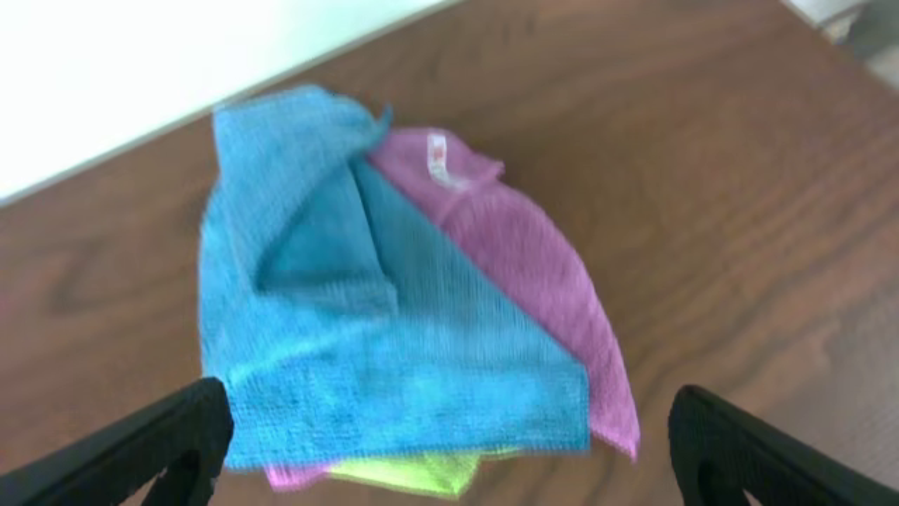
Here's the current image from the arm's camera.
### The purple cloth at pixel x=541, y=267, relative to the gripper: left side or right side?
right

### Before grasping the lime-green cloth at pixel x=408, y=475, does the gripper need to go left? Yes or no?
yes

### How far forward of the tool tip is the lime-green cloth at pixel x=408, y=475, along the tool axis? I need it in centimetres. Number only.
9.0

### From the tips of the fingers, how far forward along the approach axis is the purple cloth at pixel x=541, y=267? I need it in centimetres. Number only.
13.3

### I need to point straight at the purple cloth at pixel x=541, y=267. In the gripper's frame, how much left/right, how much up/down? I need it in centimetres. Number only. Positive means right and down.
4.7, 3.1

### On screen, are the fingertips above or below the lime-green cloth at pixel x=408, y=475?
above

